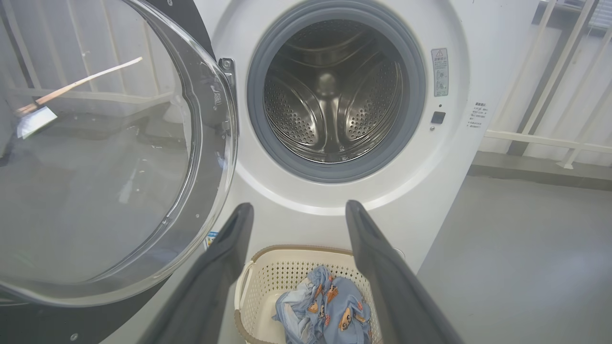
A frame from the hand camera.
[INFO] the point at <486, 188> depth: 46 in.
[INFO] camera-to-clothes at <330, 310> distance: 19 in.
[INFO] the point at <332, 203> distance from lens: 22 in.
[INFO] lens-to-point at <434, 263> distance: 28 in.
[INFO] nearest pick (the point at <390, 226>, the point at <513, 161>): The point at <390, 226>.
